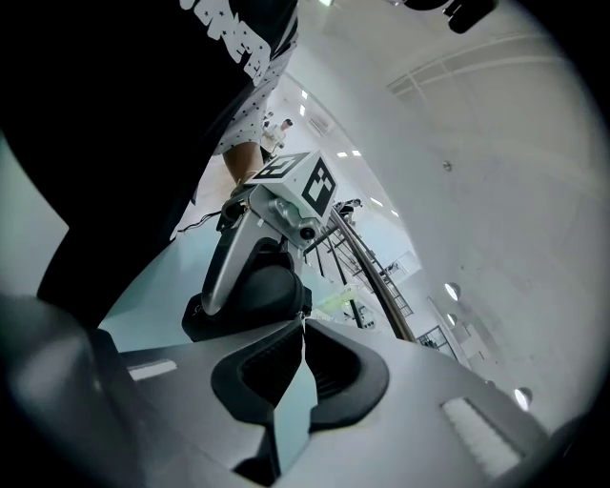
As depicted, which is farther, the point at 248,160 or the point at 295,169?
the point at 248,160

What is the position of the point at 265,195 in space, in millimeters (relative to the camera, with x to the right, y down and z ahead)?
(-38, -51, 133)

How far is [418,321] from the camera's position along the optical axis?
5.473 m

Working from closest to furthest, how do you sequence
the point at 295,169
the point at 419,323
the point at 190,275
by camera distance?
the point at 295,169
the point at 190,275
the point at 419,323

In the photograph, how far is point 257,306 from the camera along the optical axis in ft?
0.323

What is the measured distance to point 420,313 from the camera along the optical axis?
5.524m

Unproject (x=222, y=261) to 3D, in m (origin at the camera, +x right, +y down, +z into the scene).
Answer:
(-0.063, 0.010, 0.103)

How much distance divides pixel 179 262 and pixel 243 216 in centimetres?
31.1

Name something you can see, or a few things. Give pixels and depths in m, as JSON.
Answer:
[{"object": "case", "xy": [252, 291], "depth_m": 0.106}]

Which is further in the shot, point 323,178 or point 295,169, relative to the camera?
point 323,178

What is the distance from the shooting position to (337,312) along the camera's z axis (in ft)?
2.177

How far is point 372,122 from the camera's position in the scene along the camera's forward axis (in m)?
2.380

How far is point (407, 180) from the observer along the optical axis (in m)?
2.911

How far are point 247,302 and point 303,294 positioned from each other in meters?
0.047

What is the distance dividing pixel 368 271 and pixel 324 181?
2.927ft

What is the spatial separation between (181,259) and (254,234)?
0.317 meters

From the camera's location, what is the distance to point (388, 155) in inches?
110.22

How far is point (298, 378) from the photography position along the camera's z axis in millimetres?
325
